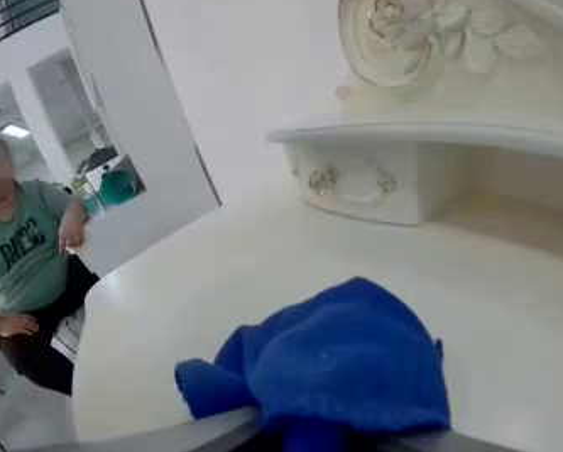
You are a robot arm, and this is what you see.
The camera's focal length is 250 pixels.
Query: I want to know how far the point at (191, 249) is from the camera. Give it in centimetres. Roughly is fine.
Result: approximately 31 cm
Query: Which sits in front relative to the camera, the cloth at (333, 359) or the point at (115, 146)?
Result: the cloth at (333, 359)
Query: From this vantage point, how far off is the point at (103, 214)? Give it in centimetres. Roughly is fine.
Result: approximately 92 cm
